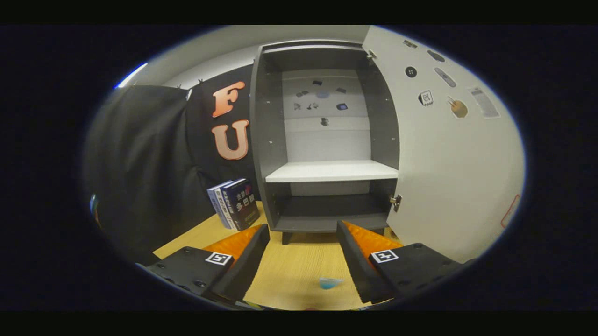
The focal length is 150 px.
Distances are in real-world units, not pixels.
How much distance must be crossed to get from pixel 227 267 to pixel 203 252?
21 millimetres

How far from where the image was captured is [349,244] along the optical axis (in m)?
0.10

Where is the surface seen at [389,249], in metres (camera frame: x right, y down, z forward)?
(0.059, 0.059, 0.079)

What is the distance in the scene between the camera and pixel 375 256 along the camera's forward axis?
0.07 meters

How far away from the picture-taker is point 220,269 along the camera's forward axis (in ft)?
0.18

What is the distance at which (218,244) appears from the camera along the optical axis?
0.09 meters

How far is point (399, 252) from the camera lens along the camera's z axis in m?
0.07

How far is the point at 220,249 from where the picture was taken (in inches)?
3.33

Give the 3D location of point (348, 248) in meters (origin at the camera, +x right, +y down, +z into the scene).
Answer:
(0.034, 0.063, 0.098)

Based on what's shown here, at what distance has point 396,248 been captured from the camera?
0.260 ft

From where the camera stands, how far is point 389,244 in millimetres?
86
